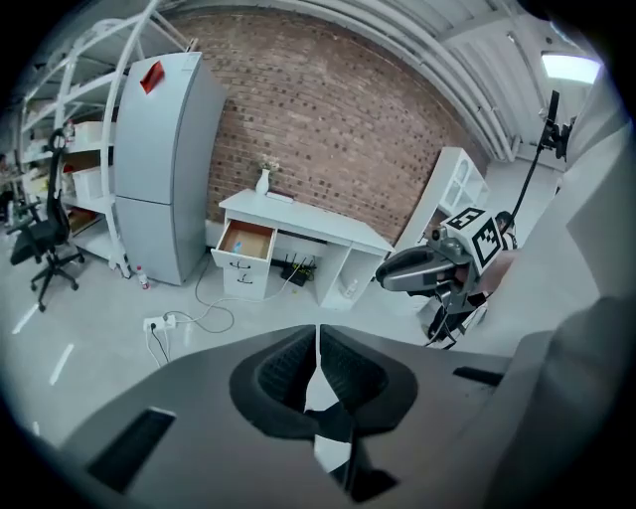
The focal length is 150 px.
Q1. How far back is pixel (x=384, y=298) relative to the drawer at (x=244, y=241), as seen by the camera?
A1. Behind the drawer at (x=244, y=241), at a greater camera distance, sits pixel (x=384, y=298), by 94 cm.

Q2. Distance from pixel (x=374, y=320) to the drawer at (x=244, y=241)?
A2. A string stretched from the drawer at (x=244, y=241) to pixel (x=374, y=320) would measure 151 cm.

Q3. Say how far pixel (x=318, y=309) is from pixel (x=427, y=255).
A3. The segment joining pixel (x=318, y=309) and pixel (x=427, y=255) has a length of 137 cm.

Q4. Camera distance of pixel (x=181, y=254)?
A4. By my estimate, pixel (x=181, y=254) is 98 cm from the camera.

